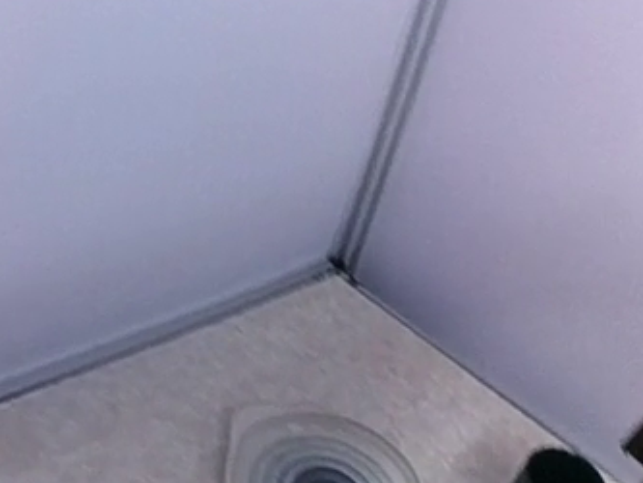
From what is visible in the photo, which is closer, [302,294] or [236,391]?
[236,391]

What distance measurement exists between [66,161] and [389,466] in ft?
1.348

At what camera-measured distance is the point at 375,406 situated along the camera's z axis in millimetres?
727

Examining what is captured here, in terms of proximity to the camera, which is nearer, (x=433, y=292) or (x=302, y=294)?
(x=302, y=294)

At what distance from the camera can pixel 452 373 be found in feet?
2.673

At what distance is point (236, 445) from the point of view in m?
0.601

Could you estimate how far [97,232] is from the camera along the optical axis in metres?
0.618

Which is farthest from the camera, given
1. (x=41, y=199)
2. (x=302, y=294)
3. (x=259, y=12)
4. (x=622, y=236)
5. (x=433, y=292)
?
(x=433, y=292)

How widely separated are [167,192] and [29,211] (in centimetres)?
15.3

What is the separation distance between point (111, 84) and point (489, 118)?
0.475 m

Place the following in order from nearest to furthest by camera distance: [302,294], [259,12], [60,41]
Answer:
[60,41] → [259,12] → [302,294]

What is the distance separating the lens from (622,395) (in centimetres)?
77.8

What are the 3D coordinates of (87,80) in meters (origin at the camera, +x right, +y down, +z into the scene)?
(-0.189, -0.131, 0.521)

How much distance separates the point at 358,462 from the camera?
63.3 cm

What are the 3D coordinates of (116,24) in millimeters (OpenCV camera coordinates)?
(-163, -175, 514)

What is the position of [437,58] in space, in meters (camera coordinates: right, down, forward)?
(0.151, -0.232, 0.848)

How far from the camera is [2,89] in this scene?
0.465 meters

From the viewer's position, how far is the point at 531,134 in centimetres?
79.0

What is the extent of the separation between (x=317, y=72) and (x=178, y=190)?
205mm

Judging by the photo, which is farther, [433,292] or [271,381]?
[433,292]

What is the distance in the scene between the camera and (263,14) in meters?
0.630

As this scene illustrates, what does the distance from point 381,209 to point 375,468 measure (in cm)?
42.4

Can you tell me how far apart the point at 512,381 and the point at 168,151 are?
53.9cm
